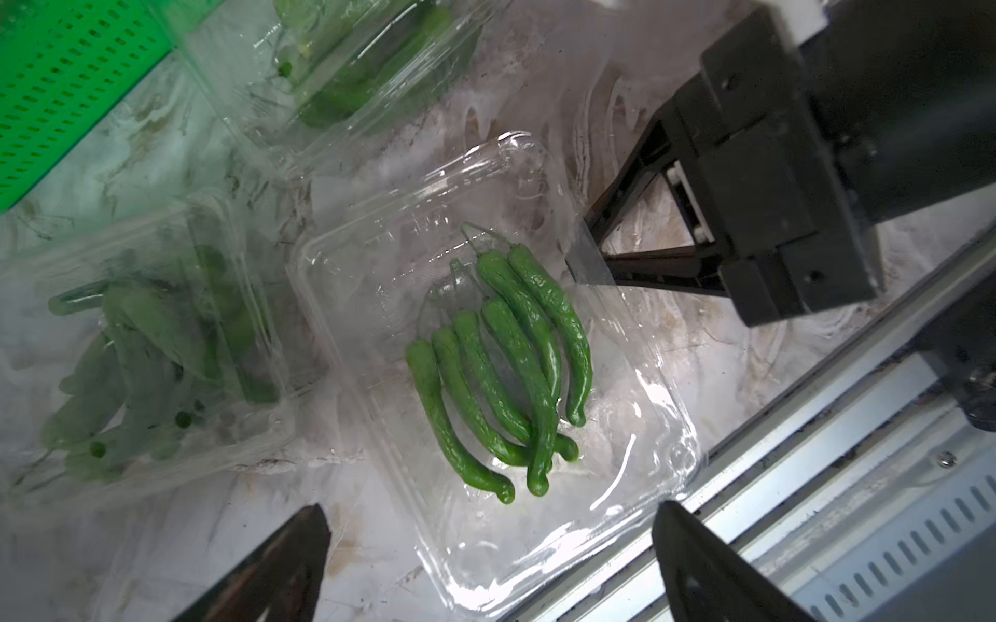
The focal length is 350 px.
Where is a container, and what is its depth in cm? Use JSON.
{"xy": [364, 268], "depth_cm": 23.3}
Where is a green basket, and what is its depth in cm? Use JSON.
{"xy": [78, 50], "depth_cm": 20.1}
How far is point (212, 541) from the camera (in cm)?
24.1
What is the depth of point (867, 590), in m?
0.230
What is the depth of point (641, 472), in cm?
23.3
